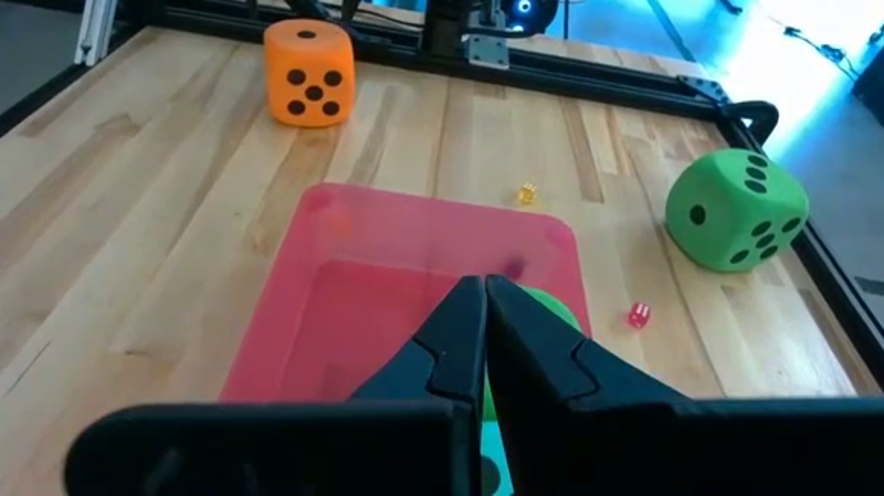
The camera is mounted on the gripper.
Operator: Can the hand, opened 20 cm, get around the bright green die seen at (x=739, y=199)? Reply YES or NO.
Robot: YES
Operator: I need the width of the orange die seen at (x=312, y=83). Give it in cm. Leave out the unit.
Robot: 7.9
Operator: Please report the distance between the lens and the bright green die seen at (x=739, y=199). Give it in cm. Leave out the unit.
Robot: 38.9
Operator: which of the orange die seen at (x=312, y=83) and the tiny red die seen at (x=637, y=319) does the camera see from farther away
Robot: orange die
